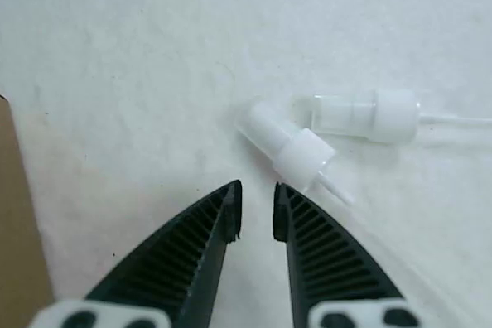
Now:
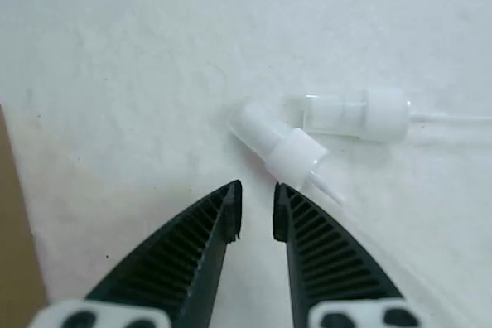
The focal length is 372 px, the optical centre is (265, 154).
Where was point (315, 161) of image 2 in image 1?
[323, 162]
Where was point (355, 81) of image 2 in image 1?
[364, 82]
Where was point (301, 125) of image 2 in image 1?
[309, 125]
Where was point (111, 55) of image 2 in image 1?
[119, 54]
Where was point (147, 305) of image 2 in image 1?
on the gripper
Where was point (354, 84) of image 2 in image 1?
[362, 85]
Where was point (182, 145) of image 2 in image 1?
[190, 144]
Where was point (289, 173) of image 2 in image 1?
[297, 173]
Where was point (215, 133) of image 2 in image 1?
[223, 133]
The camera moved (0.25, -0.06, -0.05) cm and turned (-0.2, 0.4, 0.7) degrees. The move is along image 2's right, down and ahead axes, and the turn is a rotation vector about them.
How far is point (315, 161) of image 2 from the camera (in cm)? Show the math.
Match in image 1: (323, 162)
Lens distortion: small
Without the rotation = (323, 162) rotated by (0.2, -0.4, -0.7) degrees = (320, 160)
Shift in x = 320 − 315 = 5 px, too small to triangulate
Depth by eye ≈ 14.7 cm
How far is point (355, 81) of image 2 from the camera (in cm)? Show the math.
Match in image 1: (364, 82)
Lens distortion: small
Without the rotation = (364, 82) rotated by (0.2, -0.4, -0.7) degrees = (360, 80)
Shift in x = 360 − 355 = 5 px, too small to triangulate
Depth by eye ≈ 17.8 cm
